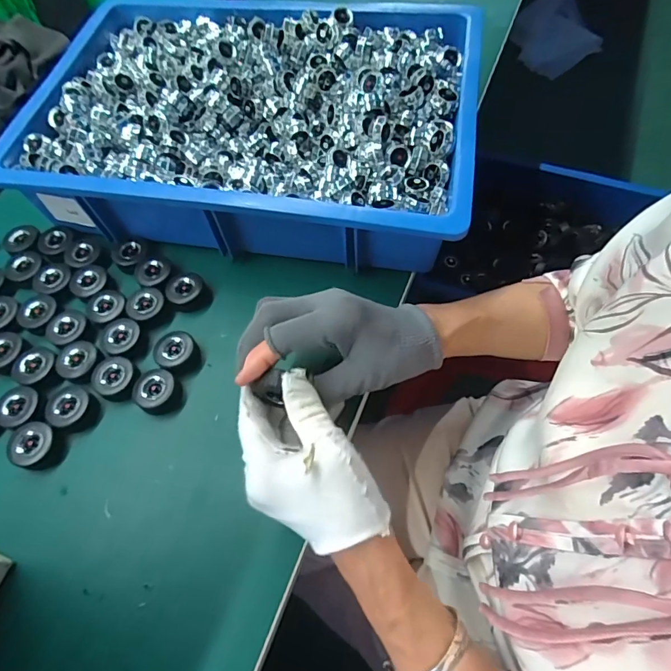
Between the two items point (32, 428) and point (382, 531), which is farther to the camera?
point (32, 428)

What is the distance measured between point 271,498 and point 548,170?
0.73 meters

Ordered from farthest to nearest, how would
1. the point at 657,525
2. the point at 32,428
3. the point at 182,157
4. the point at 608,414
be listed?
1. the point at 182,157
2. the point at 32,428
3. the point at 608,414
4. the point at 657,525

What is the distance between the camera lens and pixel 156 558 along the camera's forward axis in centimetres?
34.2

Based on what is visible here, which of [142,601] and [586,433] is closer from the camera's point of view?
[586,433]

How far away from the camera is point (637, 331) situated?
274mm

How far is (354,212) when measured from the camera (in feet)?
1.22

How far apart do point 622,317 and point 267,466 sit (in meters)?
0.24

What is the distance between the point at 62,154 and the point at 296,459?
1.270 ft

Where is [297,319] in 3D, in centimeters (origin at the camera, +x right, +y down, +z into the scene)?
(-2.7, -1.1, 31.9)

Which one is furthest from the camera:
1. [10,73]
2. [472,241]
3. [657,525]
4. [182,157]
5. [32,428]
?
[472,241]

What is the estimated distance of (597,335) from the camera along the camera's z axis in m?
0.30

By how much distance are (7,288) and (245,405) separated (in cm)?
30.8

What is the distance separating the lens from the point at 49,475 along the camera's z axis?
373mm

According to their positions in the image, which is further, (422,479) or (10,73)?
(10,73)

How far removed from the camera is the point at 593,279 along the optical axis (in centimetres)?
36.0

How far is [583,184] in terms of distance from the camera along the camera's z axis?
746mm

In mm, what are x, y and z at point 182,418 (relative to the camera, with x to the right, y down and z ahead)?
(-134, 73, 394)

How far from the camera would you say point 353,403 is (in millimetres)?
353

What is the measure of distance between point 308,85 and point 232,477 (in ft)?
1.26

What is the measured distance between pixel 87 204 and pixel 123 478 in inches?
9.88

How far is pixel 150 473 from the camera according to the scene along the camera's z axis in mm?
370

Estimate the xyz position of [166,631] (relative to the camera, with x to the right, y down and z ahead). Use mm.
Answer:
(-121, 212, 320)
